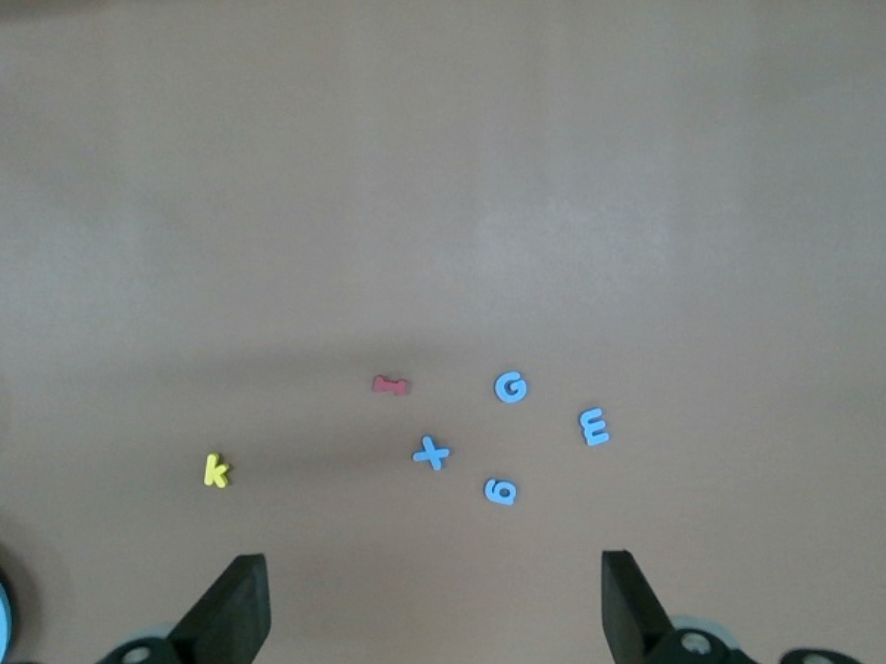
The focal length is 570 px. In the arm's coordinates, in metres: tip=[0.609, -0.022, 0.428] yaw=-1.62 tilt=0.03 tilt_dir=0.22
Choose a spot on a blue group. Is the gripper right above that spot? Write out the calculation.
Blue group: pixel (431, 454)
Going straight down, the gripper lands at: (462, 374)
Error right in the picture ≈ -0.034 m
Error up in the picture ≈ -0.085 m
Picture right, in the arm's axes = (cos(yaw), sin(yaw)) = (cos(-1.62), sin(-1.62)) = (-0.049, -0.999)
Picture up, in the arm's axes = (-sin(yaw), cos(yaw)) = (0.999, -0.049)
Move = error right × picture right + error up × picture up = -0.034 × (-0.049, -0.999) + (-0.085) × (0.999, -0.049) = (-0.083, 0.038) m
Target = tip + move = (0.609, -0.022) + (-0.083, 0.038) = (0.526, 0.016) m
Distance to move = √((-0.083)² + 0.038²) = 0.091 m
Lined up (within 0.02 m)? 0.091 ≥ 0.02, so no
